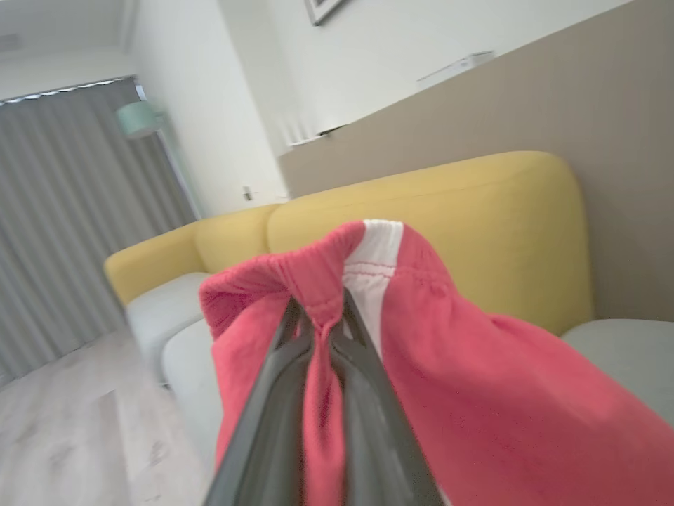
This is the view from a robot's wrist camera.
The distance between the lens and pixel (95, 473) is 118.4 cm.
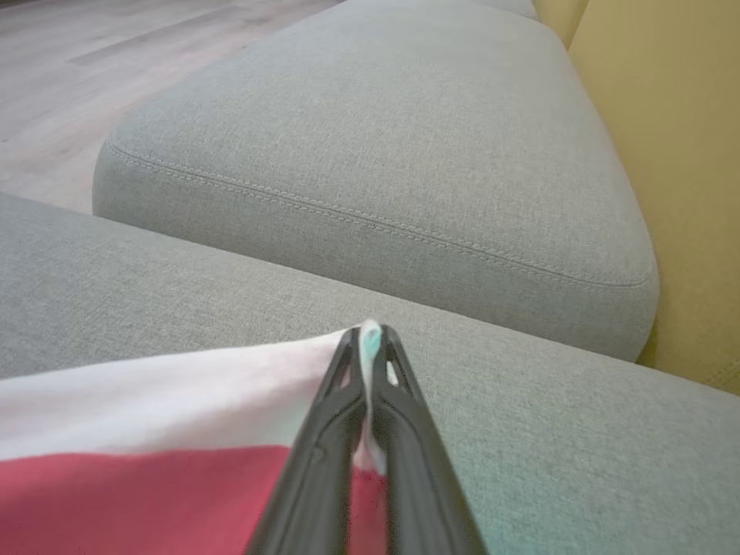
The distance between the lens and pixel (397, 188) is 33.4 cm.
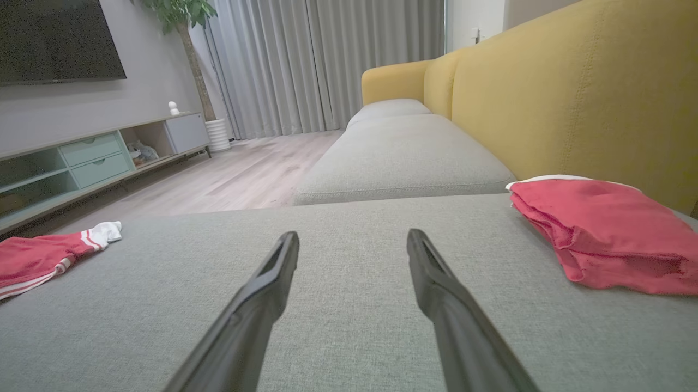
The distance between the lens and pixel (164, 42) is 273.8 cm.
